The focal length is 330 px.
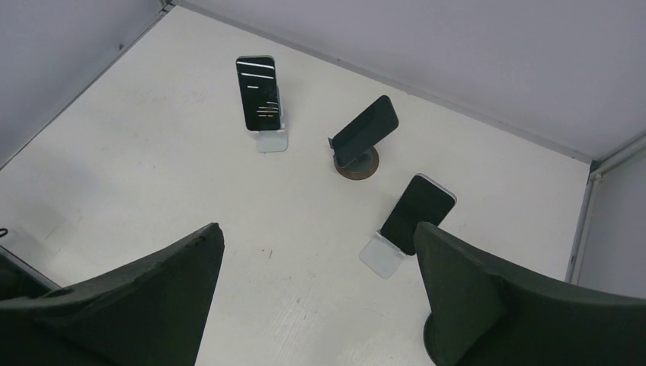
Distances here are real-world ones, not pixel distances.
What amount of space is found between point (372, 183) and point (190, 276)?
573 millimetres

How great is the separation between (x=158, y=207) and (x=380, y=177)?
1.467 ft

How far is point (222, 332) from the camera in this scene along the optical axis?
0.554 metres

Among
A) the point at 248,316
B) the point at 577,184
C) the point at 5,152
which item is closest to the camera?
the point at 248,316

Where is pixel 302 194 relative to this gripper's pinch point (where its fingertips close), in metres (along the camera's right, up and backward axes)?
(-0.041, 0.001, -0.505)

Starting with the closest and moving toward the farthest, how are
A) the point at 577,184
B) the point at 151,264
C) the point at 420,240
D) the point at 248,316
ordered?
the point at 151,264 < the point at 420,240 < the point at 248,316 < the point at 577,184

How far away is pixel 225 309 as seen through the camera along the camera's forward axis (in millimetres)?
569

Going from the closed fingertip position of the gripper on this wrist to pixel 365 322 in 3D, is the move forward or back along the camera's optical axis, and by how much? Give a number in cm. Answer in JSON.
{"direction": "forward", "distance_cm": 40.5}

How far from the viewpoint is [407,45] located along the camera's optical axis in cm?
68.7

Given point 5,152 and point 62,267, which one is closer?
point 62,267

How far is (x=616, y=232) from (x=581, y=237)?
5.6 cm

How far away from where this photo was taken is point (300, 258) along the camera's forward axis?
0.603m

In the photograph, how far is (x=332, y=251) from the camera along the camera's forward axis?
60.6 cm

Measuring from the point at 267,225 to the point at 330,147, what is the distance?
0.635 feet

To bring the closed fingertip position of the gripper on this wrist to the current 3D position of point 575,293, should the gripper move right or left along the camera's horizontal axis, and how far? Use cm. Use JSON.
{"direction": "right", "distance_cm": 5.2}

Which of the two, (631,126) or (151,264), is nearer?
(151,264)

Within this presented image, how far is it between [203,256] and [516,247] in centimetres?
63.1

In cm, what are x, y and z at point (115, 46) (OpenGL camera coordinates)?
(-57.1, 38.4, -89.4)

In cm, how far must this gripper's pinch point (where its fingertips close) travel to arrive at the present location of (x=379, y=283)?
46.8

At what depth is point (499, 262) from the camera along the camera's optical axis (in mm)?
93

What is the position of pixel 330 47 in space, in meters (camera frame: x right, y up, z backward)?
(0.016, 0.337, -0.799)

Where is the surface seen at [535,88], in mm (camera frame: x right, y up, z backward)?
(408, 187, -627)

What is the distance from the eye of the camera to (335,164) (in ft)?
2.217

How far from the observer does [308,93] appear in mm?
761

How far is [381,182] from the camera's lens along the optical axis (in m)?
0.661

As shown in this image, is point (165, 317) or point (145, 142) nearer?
point (165, 317)

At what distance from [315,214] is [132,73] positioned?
1.934 feet
